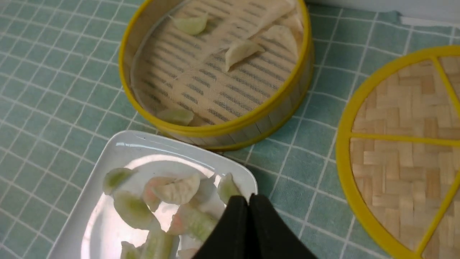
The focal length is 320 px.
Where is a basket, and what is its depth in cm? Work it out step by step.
Position in the image: (242, 107)
Edges: (120, 75), (312, 75)
Apparent size = 312 - 120 = 192 px
Real size ≈ 24.3 cm
Depth = focal length · real size / apparent size = 320 · 24.3 / 192 = 40.5 cm
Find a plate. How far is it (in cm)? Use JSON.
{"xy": [138, 150], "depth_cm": 44.9}
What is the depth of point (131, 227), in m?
0.414
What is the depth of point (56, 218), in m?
0.455
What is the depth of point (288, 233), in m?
0.081
